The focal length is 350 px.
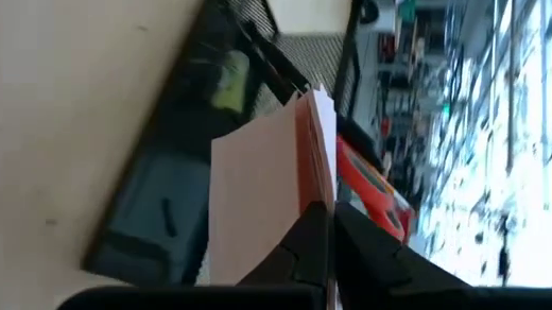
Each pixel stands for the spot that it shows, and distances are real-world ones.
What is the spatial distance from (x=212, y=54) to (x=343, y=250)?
22.4 centimetres

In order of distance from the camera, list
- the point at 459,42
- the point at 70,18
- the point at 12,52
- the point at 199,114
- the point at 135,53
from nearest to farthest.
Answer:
the point at 12,52 < the point at 70,18 < the point at 135,53 < the point at 199,114 < the point at 459,42

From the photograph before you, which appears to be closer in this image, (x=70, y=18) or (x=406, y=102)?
(x=70, y=18)

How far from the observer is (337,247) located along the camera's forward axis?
0.287 feet

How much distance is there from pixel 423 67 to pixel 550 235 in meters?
1.894

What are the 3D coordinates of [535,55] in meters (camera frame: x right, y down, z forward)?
(2.347, -0.898, 2.973)

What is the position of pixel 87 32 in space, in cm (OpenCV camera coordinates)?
(-9.1, -6.0, 17.1)

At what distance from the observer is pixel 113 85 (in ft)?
0.625

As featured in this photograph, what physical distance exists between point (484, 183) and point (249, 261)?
3.686 metres

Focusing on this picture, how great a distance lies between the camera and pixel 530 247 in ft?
9.131

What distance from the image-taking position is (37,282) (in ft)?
0.548

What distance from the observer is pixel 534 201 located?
9.270ft

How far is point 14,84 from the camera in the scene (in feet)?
0.473

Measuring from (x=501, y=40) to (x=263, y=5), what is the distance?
3703 mm

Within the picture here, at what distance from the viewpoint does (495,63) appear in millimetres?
3211

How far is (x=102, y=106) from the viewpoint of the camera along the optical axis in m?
0.187

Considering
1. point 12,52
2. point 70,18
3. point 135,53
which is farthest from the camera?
point 135,53

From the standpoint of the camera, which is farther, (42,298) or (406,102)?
(406,102)

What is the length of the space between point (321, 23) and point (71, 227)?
48.7cm

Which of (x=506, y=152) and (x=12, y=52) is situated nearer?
(x=12, y=52)

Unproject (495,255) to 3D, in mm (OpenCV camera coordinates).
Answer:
(2002, 918, 3019)

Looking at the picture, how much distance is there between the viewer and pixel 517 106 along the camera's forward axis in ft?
9.893

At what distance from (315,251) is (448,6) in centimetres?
401.8
